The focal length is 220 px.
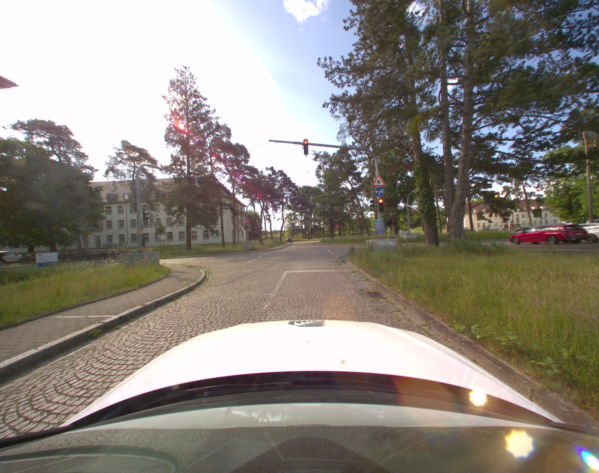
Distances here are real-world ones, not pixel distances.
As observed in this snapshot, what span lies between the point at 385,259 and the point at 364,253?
1338 mm

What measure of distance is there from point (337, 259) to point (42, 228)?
3020 cm

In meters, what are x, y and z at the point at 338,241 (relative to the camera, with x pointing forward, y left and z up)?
(38.77, -6.01, -1.10)

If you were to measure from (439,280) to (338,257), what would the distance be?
33.9ft

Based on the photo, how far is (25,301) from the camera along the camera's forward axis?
516cm

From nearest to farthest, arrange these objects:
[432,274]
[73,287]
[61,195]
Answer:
[432,274], [73,287], [61,195]

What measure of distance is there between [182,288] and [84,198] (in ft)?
94.1

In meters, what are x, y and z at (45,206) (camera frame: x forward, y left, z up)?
(22.96, 26.47, 2.89)

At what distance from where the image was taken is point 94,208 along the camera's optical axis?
86.8 feet

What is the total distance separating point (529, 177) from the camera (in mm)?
14593

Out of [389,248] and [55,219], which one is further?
[55,219]

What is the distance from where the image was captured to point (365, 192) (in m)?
35.5

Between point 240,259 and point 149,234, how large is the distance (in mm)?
48823

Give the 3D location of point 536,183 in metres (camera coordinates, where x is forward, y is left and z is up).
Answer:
(14.23, -14.77, 3.23)

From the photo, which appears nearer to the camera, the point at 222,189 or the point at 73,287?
the point at 73,287

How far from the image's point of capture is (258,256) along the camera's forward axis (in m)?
19.4

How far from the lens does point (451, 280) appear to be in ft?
16.7

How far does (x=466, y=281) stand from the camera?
15.1 feet

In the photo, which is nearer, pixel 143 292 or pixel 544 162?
pixel 143 292

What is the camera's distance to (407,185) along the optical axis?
135ft

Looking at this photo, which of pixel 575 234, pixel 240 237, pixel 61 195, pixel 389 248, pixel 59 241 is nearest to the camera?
pixel 389 248

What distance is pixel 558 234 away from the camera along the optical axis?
620 inches

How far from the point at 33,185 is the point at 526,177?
45.1 m
